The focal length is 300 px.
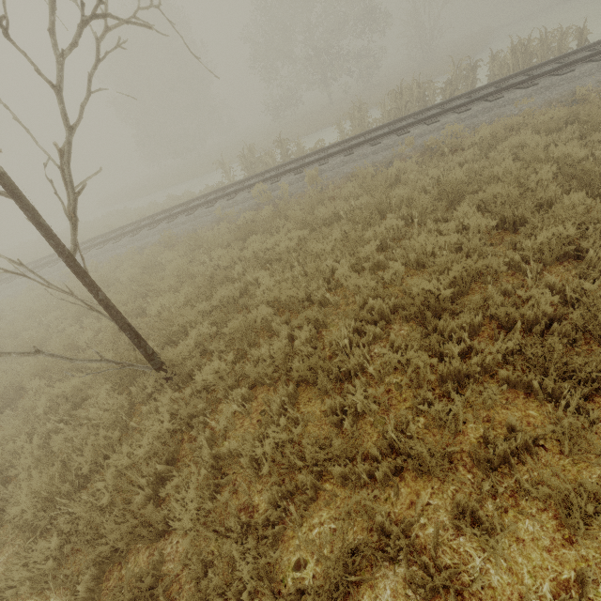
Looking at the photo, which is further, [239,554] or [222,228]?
[222,228]

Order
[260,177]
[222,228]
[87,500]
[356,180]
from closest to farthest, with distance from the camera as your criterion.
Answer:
[87,500]
[356,180]
[222,228]
[260,177]

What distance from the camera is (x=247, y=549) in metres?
2.75

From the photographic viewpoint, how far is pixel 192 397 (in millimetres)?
4211

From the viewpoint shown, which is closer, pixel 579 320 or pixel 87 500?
pixel 579 320

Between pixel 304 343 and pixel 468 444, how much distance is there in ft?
7.98

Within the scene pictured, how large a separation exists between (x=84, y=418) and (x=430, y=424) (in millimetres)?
5545

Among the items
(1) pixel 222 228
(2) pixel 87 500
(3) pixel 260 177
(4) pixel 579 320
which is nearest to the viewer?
(4) pixel 579 320

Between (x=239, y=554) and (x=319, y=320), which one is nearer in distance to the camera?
(x=239, y=554)

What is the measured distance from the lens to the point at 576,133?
6660 mm

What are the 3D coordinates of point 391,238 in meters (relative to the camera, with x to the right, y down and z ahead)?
(1.90, -1.31, 6.30)

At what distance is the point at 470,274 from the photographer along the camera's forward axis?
4293mm

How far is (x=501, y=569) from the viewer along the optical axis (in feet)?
7.46

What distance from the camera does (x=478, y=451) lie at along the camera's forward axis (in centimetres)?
261

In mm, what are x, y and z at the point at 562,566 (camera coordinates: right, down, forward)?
(1899, 1933, 2182)

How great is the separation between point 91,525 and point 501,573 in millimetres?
4035

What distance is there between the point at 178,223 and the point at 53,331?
5989mm

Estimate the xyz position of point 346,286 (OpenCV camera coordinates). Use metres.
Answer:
(0.85, -0.25, 5.59)

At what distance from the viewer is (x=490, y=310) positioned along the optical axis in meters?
3.98

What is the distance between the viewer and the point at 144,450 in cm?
366
